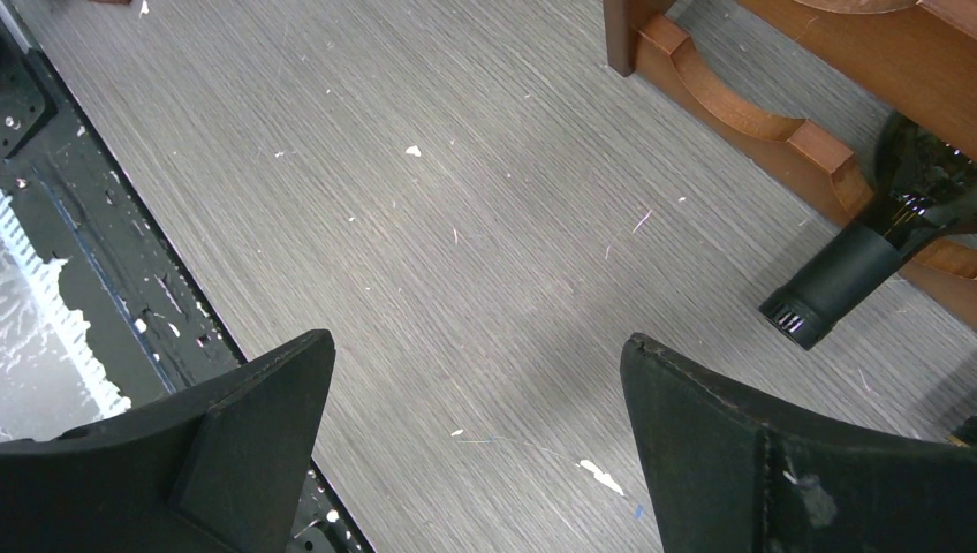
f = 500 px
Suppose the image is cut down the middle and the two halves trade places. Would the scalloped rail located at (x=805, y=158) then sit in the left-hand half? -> Yes.
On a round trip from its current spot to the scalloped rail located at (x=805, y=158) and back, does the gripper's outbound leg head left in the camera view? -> No.
